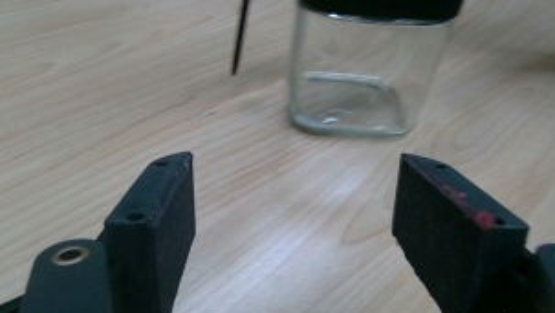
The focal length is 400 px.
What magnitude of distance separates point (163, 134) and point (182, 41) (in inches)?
4.52

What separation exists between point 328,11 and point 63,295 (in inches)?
6.08

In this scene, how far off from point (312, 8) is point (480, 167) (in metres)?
0.118

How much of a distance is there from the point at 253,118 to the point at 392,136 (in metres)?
0.077

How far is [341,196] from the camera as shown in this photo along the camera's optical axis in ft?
0.604

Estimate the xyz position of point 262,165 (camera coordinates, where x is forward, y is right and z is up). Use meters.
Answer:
(0.197, -0.007, -0.005)

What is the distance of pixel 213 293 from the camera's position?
0.465 feet

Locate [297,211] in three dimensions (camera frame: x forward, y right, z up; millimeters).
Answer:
(175, 9, -24)

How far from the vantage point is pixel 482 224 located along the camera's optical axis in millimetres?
70

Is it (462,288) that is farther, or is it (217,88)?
(217,88)

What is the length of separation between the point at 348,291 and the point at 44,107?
19.1 centimetres

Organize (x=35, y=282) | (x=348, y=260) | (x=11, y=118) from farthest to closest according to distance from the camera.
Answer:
(x=11, y=118), (x=348, y=260), (x=35, y=282)

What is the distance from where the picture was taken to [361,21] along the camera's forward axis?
0.175 m

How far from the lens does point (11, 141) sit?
194 mm

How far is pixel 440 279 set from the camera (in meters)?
0.082

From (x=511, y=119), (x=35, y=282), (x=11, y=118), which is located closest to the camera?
(x=35, y=282)

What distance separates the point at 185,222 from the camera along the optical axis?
8.8cm

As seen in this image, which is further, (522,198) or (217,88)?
(217,88)

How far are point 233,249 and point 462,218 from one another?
0.328 feet

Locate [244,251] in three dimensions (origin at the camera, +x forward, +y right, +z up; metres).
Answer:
(0.156, -0.013, -0.038)

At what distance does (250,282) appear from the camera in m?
0.146

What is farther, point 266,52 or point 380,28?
point 266,52

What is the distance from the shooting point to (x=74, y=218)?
161 mm
